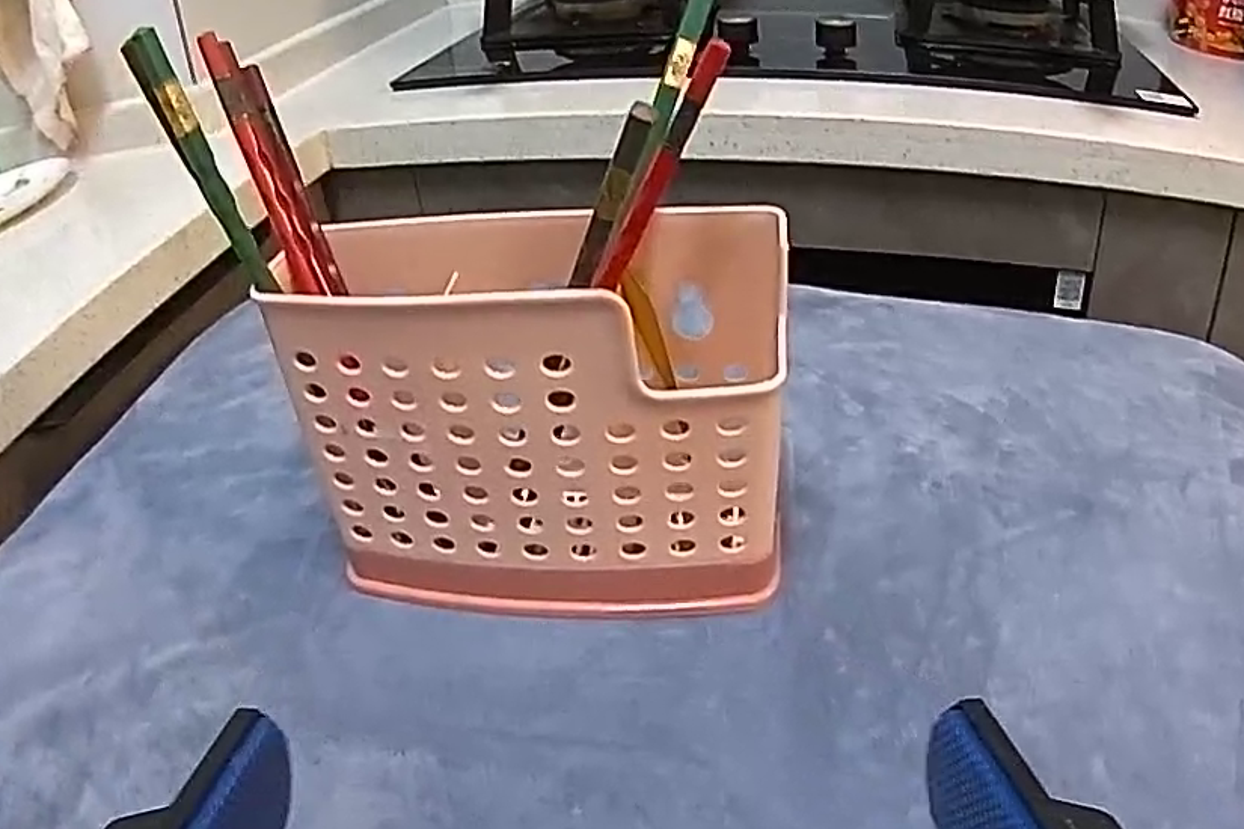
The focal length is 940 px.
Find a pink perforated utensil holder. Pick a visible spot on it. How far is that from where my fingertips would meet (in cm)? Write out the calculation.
Where the fingertips would meet: pixel (617, 734), depth ≈ 12.9 cm
Pink perforated utensil holder: pixel (498, 460), depth ≈ 32.8 cm
Ahead = object depth − fingertip depth = 32.8 − 12.9 = 19.9 cm
Right of the fingertips ≈ -4.0 cm
Down from the fingertips ≈ -4.2 cm
Straight-line distance = √(ahead² + right² + down²) = √(19.9² + (-4.0)² + (-4.2)²) = 20.7 cm
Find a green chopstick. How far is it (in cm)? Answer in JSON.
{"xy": [147, 52], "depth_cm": 24.9}
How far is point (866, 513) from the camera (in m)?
0.402
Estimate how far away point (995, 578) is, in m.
0.363
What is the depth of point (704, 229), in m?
0.326
